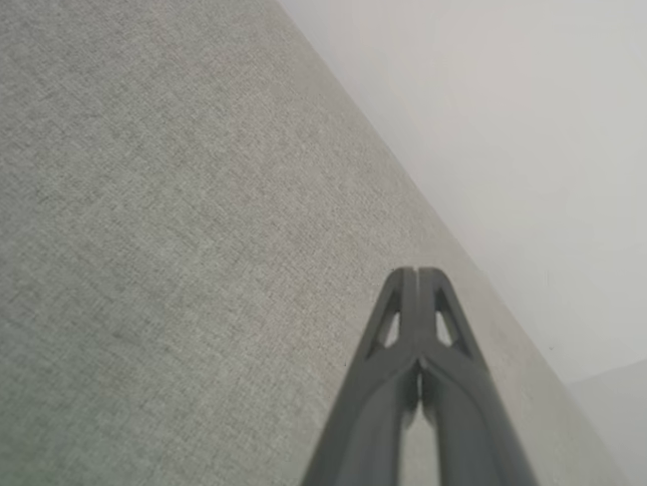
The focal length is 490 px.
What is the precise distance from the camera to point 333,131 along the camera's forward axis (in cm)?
35.7

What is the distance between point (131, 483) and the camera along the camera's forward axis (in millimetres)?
169

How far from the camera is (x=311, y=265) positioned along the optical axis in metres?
0.27

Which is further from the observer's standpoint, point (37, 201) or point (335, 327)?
point (335, 327)

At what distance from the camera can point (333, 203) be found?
310mm

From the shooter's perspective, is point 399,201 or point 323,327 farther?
point 399,201

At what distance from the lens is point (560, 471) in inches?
15.33

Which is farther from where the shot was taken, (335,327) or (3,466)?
(335,327)

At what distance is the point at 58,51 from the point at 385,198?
225 mm

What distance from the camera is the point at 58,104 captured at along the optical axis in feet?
0.66

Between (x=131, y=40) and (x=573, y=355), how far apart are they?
2.468ft

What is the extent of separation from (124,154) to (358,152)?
0.20 metres

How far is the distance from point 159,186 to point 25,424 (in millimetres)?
98

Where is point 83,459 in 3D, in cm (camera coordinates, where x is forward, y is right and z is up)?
(16.3, -6.9, -6.3)

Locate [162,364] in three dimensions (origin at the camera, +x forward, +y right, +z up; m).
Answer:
(0.189, -0.055, -0.042)

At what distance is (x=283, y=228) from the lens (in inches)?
10.43

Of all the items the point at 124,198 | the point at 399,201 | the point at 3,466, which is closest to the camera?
the point at 3,466

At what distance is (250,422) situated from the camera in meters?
0.20

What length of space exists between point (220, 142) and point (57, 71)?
0.07 m

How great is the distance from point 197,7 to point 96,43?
9.3cm

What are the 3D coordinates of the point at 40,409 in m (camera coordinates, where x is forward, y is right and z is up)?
(0.160, -0.080, -0.047)

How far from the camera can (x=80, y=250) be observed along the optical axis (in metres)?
0.18

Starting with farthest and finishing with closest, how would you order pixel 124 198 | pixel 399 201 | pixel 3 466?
1. pixel 399 201
2. pixel 124 198
3. pixel 3 466
